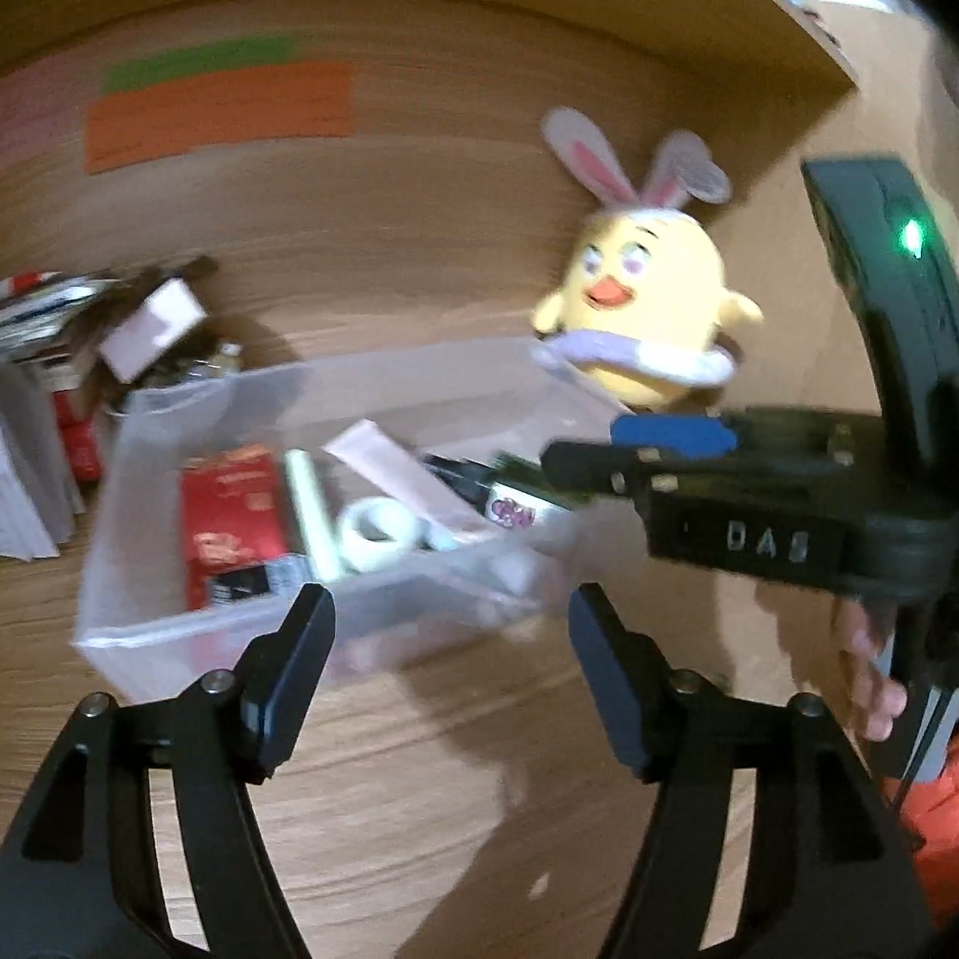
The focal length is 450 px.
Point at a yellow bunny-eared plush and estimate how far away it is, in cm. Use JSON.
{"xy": [643, 274], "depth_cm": 30.1}
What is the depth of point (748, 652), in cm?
19.5
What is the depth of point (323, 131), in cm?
25.6
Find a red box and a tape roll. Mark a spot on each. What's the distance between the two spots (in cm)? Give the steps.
Red box: at (233, 527), depth ≈ 21.4 cm
Tape roll: at (377, 527), depth ≈ 22.0 cm
Offset across the image ≈ 7.6 cm
Depth offset = 22.0 - 21.4 = 0.6 cm
Total distance = √(offset across the image² + depth offset²) = √(7.6² + 0.6²) = 7.6 cm
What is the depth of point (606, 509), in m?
0.168
